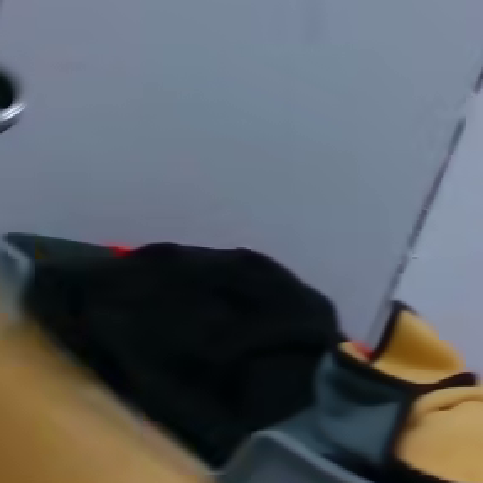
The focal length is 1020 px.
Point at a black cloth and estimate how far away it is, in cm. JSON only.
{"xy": [211, 340], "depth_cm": 66.0}
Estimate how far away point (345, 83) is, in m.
0.898
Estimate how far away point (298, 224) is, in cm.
92.2
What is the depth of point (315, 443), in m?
0.624
